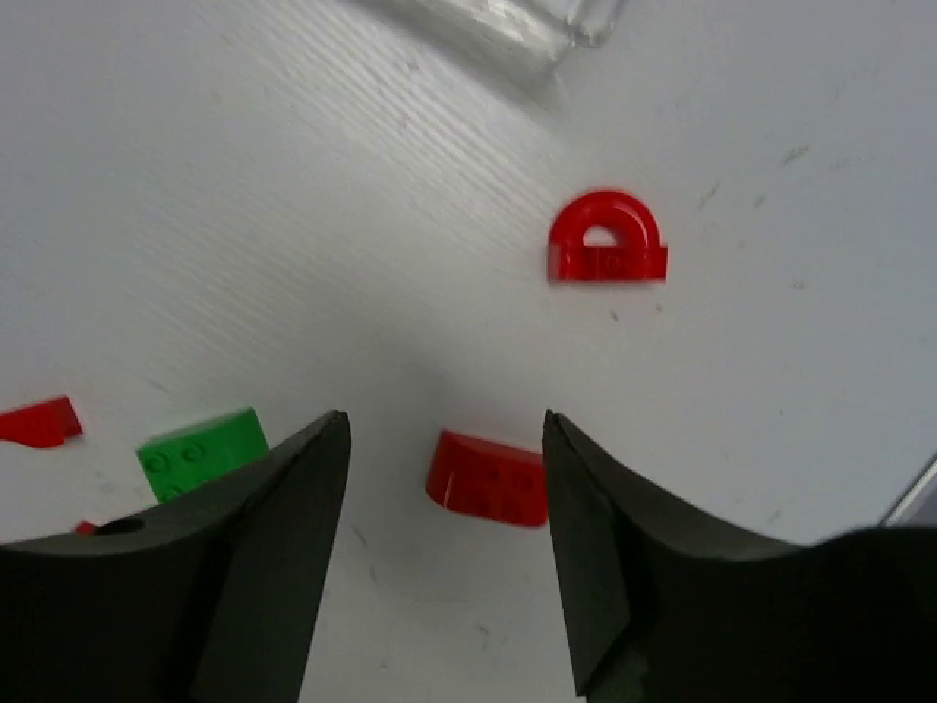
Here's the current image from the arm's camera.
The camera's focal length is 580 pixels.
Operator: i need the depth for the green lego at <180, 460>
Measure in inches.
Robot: 9.7
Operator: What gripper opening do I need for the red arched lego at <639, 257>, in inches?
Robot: 1.9
